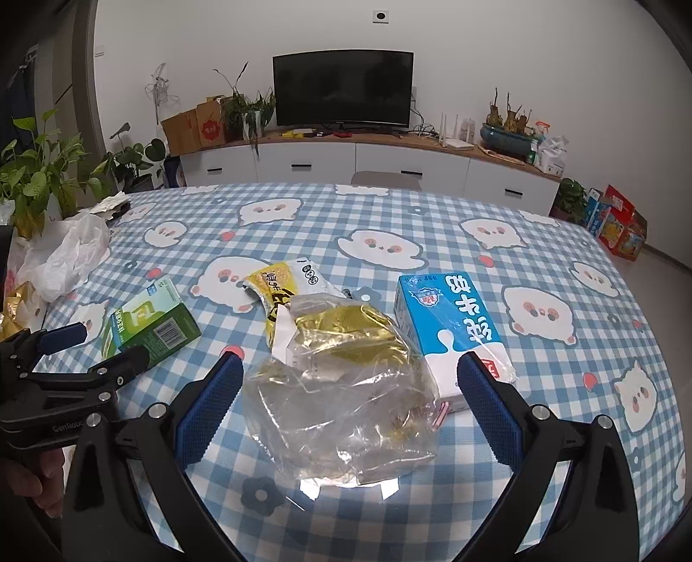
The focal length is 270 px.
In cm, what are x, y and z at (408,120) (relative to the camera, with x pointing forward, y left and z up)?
(118.0, -28.7, 83.5)

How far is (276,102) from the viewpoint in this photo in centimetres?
117.7

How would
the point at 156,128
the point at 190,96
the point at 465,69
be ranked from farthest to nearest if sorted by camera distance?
the point at 156,128 → the point at 190,96 → the point at 465,69

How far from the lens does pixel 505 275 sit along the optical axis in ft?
0.935

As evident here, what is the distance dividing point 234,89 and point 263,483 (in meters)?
1.619

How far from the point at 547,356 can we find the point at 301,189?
0.434 meters

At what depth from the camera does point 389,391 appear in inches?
4.75

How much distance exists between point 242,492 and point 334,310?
0.141 meters

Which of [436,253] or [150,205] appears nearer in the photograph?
[436,253]

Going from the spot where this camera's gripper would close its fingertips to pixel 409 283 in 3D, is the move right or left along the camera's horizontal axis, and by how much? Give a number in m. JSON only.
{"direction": "right", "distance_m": 0.044}

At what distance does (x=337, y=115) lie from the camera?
1.213 metres

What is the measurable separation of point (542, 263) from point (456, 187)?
107.7 cm

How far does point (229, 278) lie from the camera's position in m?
0.275

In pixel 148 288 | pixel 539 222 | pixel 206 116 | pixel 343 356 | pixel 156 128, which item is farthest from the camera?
pixel 156 128

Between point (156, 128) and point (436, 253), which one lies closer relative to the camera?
point (436, 253)

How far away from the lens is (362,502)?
125mm

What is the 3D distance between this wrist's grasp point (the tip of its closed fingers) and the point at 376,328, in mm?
17

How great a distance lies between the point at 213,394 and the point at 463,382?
3.93 inches

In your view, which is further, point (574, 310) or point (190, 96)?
point (190, 96)

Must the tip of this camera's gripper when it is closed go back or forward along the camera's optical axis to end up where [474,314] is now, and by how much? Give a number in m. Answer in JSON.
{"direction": "forward", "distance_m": 0.058}

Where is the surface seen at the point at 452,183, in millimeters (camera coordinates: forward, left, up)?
(1229, -505, 502)

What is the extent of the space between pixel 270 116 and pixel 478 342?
152.4cm

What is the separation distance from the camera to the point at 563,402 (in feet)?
0.534

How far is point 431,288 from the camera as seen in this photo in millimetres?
207

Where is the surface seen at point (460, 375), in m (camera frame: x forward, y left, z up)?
(0.107, -0.048, -0.042)

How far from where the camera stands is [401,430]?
12.4 centimetres

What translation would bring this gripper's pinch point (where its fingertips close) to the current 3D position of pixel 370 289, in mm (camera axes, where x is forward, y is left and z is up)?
(136, -17, 29)
